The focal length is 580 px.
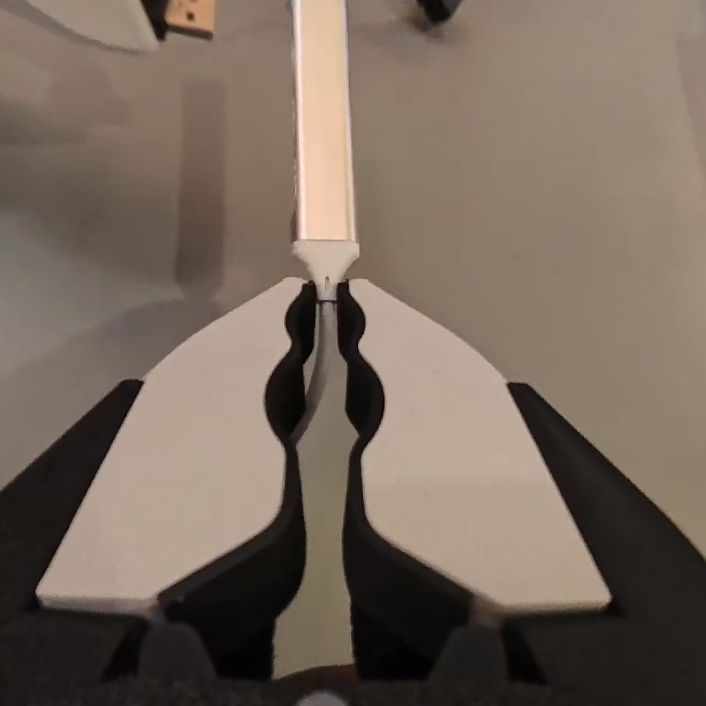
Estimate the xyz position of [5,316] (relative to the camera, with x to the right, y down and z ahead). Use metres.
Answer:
(-0.123, -0.013, 0.197)

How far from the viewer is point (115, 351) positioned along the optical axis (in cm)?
20.4

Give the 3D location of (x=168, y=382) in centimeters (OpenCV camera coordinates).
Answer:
(-3.0, 0.5, 9.3)

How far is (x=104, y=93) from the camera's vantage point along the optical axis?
220 mm

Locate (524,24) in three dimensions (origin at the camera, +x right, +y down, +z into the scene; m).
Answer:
(0.083, -0.161, 0.280)

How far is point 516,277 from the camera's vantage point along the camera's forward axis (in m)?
0.252

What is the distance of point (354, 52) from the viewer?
253mm

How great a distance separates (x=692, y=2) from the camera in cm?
31.1

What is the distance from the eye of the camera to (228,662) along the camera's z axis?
0.639 feet

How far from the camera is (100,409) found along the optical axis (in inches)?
3.44

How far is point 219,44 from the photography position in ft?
0.777

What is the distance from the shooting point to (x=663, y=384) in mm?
260
